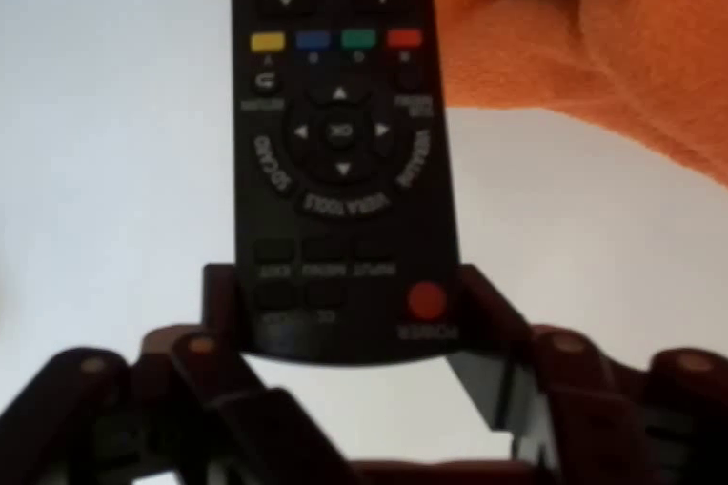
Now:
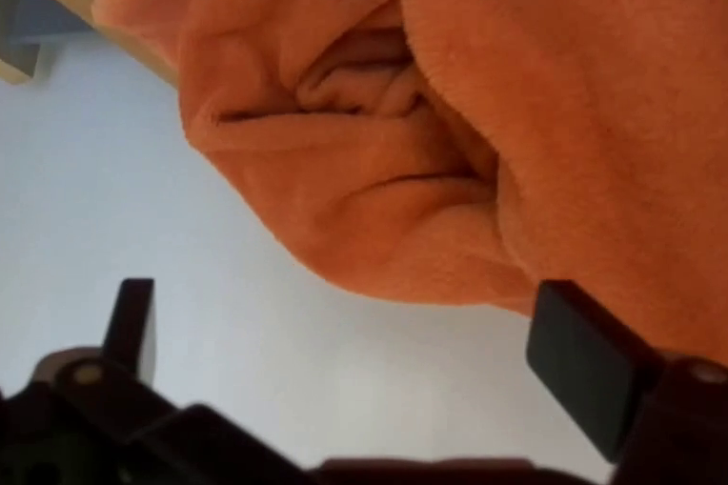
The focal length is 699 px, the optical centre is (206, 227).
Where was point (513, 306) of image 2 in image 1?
[570, 110]
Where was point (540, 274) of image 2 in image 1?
[632, 84]
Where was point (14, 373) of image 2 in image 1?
[8, 173]
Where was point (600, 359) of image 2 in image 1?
on the gripper
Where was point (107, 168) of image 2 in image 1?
out of view
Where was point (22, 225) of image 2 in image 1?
out of view
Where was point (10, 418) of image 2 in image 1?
on the gripper
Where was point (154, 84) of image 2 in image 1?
out of view
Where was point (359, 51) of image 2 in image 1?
out of view
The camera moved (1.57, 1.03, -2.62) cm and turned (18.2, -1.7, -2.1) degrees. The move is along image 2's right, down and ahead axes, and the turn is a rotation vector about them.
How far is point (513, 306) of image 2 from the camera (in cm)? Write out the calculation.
In image 1: (570, 110)
Lens distortion: small
Without the rotation = (570, 110) rotated by (-18.2, 1.7, 2.1) degrees = (597, 348)
Shift in x = 597 - 513 = 84 px
Pixels from centre = 597 - 206 = 391 px
Depth = (focal length * move right - pixels from centre * move ahead) / shift = (699 * 1.57 - 391 * (-2.62)) / 84 = (1097.43 - (-1024.42)) / 84 = 2121.85 / 84 = 25.3 cm
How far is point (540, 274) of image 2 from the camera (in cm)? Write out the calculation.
In image 1: (632, 84)
Lens distortion: small
Without the rotation = (632, 84) rotated by (-18.2, 1.7, 2.1) degrees = (657, 324)
Shift in x = 657 - 540 = 117 px
Pixels from centre = 657 - 206 = 451 px
Depth = (focal length * move right - pixels from centre * move ahead) / shift = (699 * 1.57 - 451 * (-2.62)) / 117 = (1097.43 - (-1181.62)) / 117 = 2279.05 / 117 = 19.5 cm
